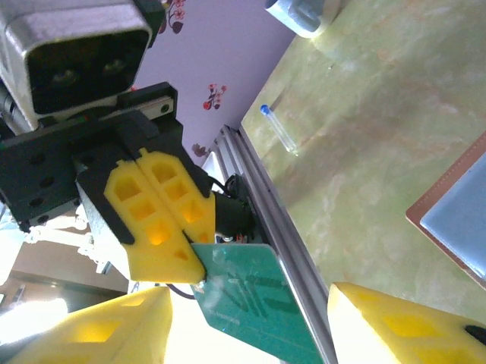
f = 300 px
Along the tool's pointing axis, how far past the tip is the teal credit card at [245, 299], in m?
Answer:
approx. 0.017 m
